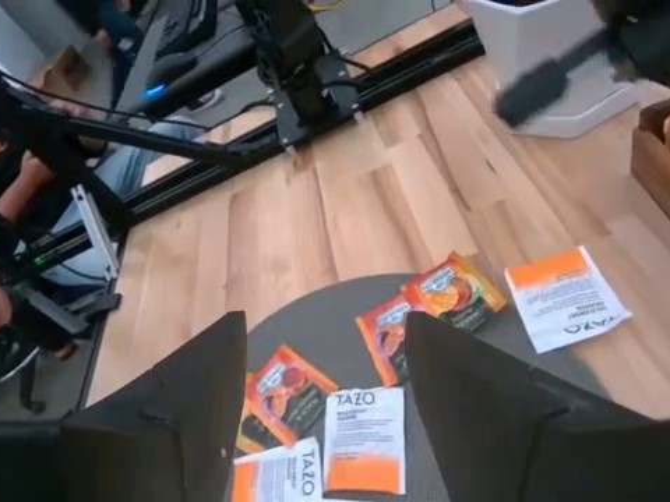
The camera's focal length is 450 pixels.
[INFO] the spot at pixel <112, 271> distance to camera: 64.7 centimetres
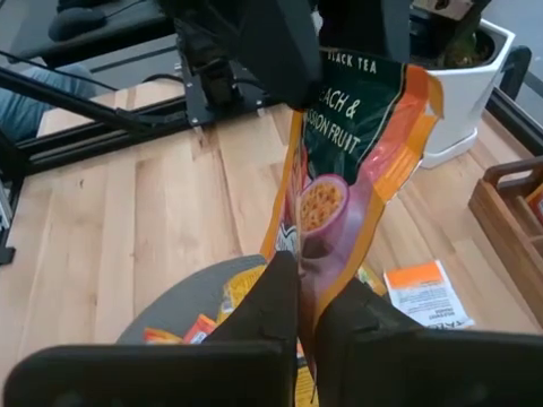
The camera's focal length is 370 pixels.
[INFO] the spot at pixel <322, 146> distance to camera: 9.6 centimetres
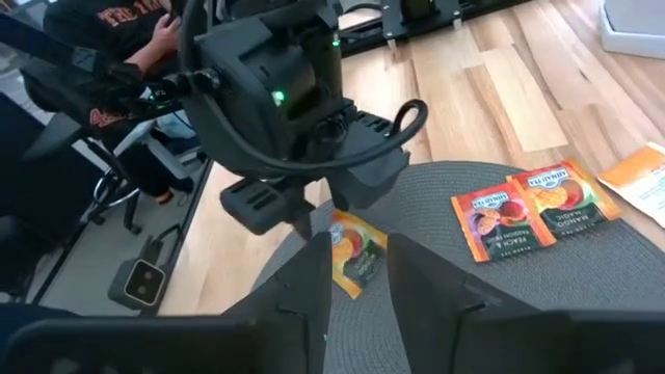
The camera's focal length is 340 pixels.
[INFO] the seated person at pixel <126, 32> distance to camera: 124.0 centimetres
